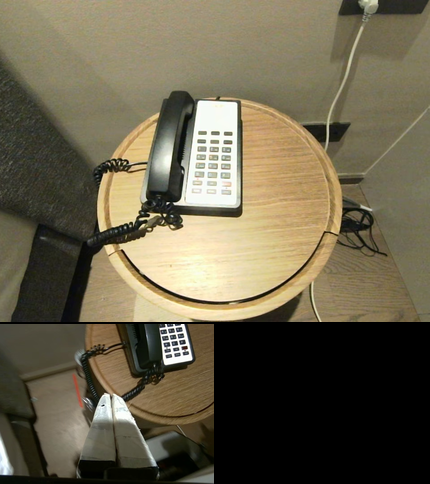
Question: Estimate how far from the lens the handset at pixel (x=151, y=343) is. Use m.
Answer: 0.306 m.

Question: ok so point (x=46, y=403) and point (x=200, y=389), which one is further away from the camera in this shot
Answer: Point (x=46, y=403).

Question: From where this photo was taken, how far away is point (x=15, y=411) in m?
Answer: 0.533 m.

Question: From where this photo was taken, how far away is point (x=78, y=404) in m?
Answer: 1.012 m.

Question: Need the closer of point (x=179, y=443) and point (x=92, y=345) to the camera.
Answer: Point (x=92, y=345).

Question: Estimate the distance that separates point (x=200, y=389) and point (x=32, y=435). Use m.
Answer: 0.766 m.

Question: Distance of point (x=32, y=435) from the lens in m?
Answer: 0.755 m.

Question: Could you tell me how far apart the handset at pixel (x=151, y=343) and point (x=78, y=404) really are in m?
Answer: 0.774 m.

